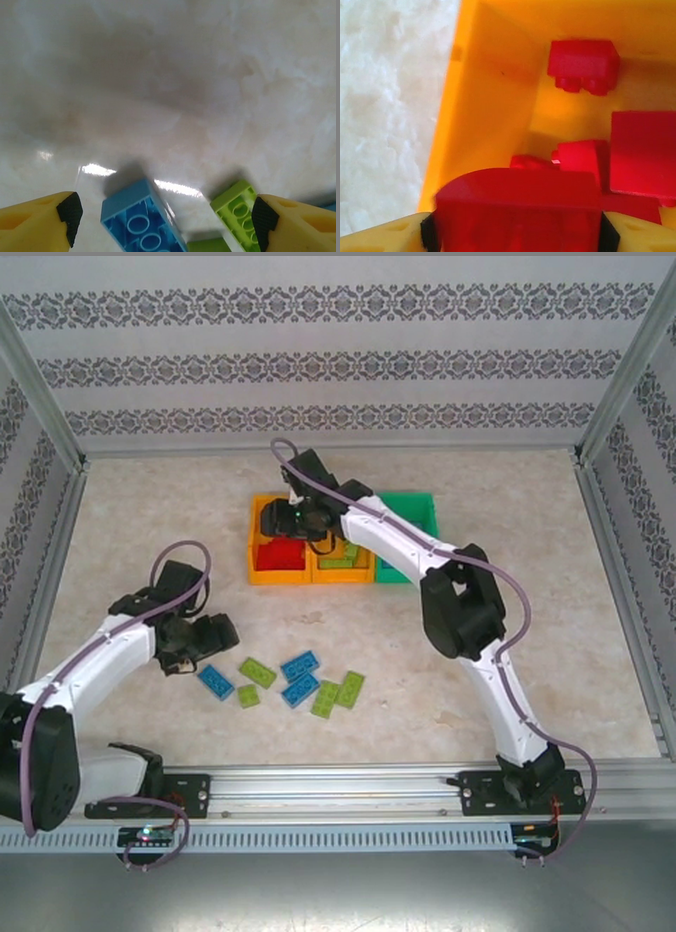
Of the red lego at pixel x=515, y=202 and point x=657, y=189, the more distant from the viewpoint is point x=657, y=189.
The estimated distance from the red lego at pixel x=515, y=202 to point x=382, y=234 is 3.5 cm.
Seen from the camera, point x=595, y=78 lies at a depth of 14.2 cm.
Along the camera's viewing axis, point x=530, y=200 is 8.2 cm out.
